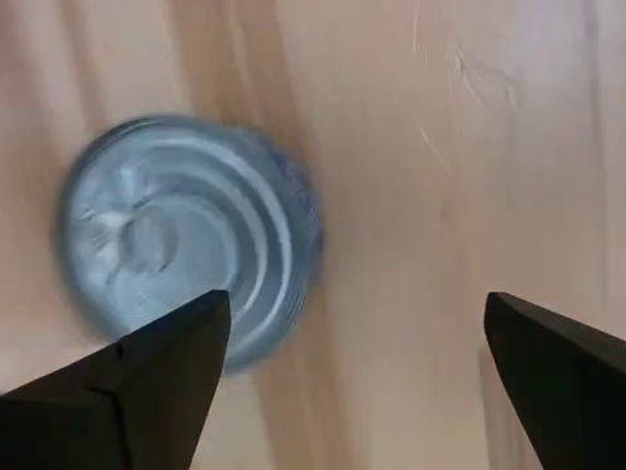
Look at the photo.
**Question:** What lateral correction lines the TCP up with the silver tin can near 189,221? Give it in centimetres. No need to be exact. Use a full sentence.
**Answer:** Taken left-right from the claw, the silver tin can near 189,221 is located 5 centimetres left.

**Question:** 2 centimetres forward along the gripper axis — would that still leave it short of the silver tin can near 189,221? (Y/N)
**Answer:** Y.

